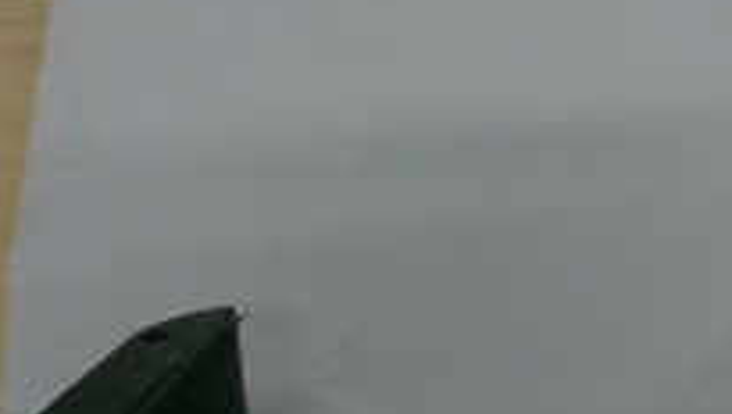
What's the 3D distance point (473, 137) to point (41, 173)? Estimated: 7.1 centimeters.
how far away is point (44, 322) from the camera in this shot 12.0 centimeters from the camera.
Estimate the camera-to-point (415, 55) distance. Looks like 14.2 centimeters.
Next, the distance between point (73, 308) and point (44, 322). The distance is about 0.4 centimeters.
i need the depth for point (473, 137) I'd estimate 13.0 centimeters.
